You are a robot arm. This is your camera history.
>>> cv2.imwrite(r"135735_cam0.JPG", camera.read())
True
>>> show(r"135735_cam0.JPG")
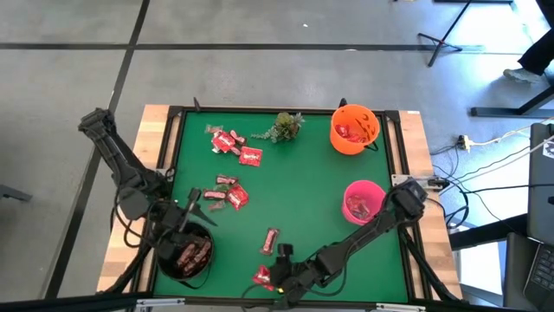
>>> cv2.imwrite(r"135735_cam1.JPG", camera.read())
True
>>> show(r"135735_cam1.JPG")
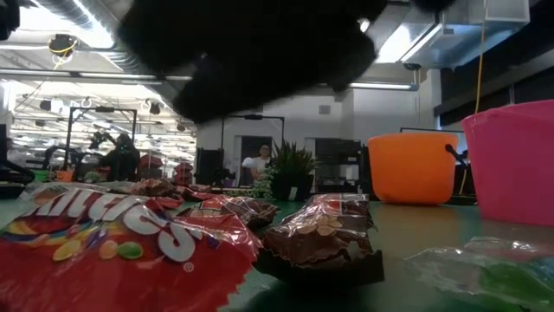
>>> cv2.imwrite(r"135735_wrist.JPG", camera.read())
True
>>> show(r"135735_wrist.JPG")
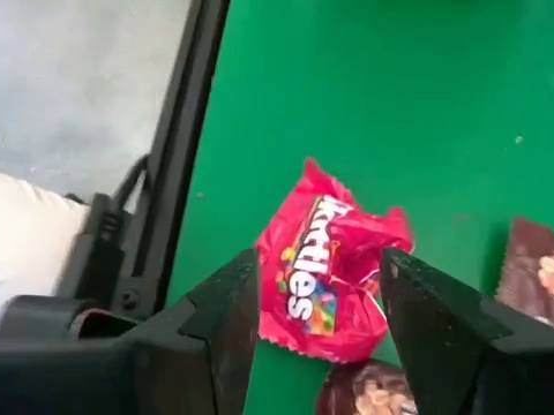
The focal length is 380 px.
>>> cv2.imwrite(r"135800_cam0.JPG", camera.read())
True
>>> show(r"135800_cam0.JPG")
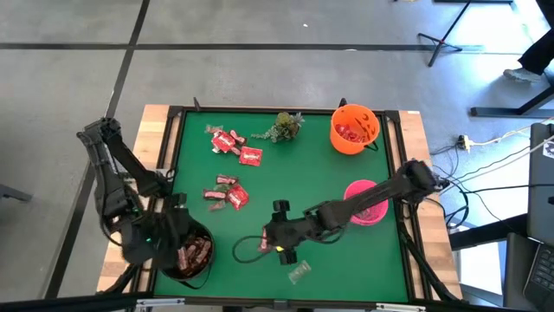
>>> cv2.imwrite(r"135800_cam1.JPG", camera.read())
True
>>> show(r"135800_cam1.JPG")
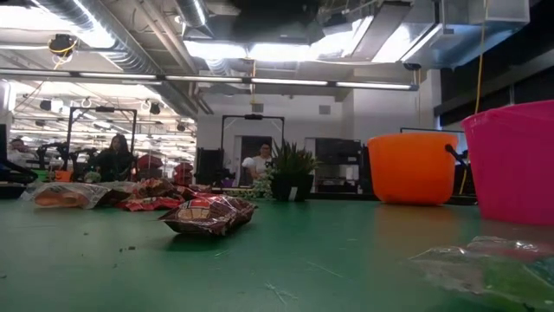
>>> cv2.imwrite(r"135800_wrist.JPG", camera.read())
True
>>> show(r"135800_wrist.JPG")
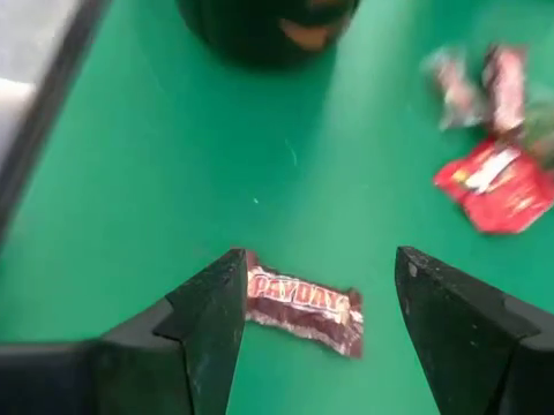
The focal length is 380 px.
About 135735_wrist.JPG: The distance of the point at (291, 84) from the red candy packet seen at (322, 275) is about 11.2 centimetres.
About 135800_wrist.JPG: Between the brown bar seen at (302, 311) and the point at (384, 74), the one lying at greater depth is the point at (384, 74).
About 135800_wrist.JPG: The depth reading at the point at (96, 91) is 28.5 centimetres.
